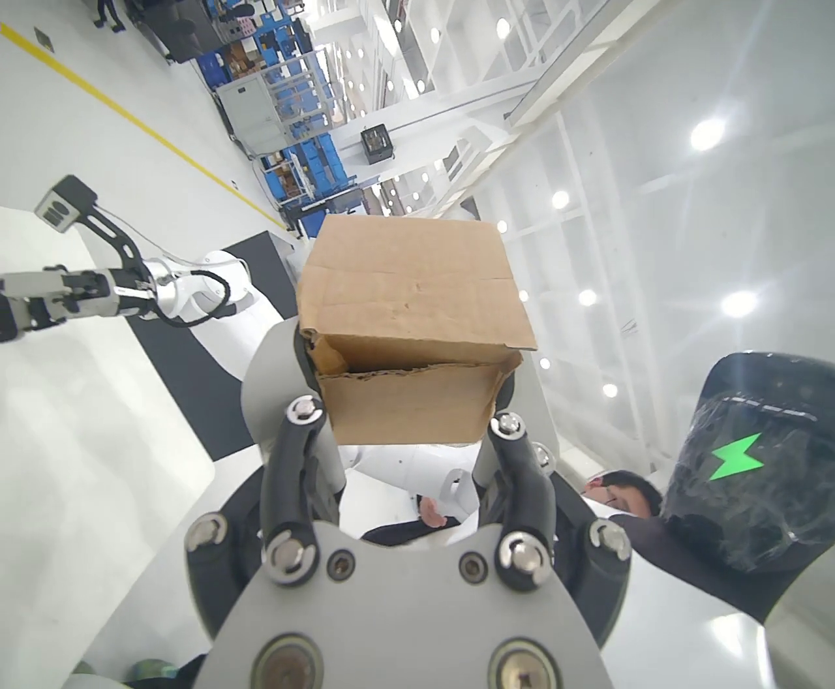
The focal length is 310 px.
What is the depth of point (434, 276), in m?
0.12
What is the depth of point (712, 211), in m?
4.22
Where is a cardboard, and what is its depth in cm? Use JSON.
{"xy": [413, 319], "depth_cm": 10.3}
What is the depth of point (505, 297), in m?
0.11
